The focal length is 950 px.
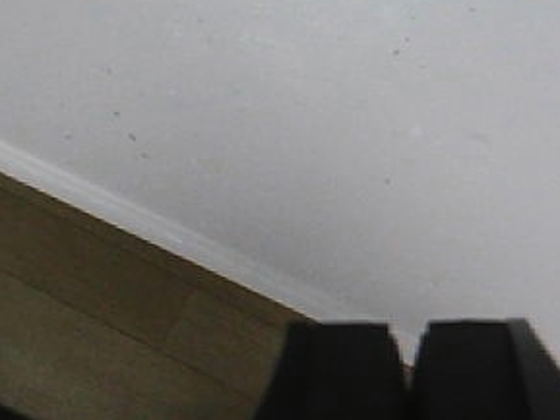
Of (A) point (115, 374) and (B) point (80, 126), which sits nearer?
(B) point (80, 126)

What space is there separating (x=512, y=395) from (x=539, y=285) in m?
0.252

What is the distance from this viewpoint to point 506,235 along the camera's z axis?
34.7 centimetres

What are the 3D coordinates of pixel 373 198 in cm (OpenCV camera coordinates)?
(3.4, -0.4, 35.2)

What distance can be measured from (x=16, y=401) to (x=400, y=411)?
104.7 cm

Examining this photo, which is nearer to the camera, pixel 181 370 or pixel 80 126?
pixel 80 126

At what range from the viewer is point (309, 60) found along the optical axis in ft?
1.209

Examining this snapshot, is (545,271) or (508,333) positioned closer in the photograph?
(508,333)

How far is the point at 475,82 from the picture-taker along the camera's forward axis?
0.364 m

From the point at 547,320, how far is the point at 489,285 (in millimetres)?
24

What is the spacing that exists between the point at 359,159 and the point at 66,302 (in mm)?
814

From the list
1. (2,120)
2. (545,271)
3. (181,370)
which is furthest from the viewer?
(181,370)

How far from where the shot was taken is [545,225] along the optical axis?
34.8cm

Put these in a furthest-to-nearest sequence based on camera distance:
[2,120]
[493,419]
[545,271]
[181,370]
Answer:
[181,370] > [2,120] > [545,271] > [493,419]

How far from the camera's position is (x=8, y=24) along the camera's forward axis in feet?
1.233

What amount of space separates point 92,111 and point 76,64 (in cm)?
2.0

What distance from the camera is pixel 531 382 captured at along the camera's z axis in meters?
0.100

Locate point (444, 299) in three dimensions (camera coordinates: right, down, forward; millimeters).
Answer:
(59, 32, 342)

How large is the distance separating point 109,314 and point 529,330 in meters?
1.027

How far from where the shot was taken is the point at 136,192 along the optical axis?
1.167 feet

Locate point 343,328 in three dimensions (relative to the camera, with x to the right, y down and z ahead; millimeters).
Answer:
(8, 14, 114)

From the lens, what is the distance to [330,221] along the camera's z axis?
35.1 cm

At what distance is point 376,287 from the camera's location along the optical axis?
0.344 m
